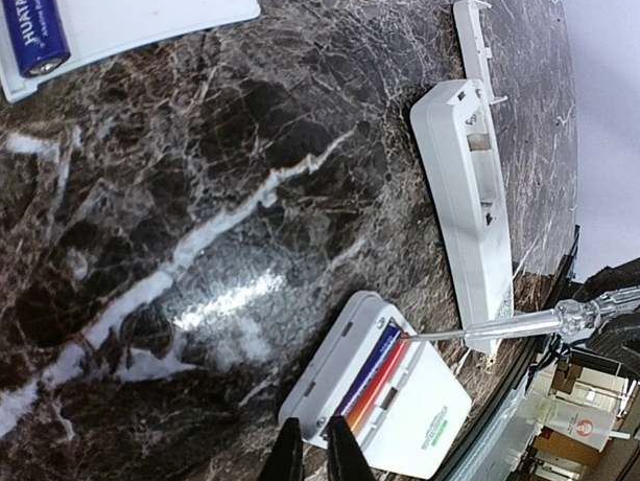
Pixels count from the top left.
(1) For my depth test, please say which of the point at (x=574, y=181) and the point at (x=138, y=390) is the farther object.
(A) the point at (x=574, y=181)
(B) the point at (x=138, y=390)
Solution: A
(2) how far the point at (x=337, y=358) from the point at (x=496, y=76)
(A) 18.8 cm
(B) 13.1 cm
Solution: A
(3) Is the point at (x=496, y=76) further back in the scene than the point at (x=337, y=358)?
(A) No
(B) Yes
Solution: B
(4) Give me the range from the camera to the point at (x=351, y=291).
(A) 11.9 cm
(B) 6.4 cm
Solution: A
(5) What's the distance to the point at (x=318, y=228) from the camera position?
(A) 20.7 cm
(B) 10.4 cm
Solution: B
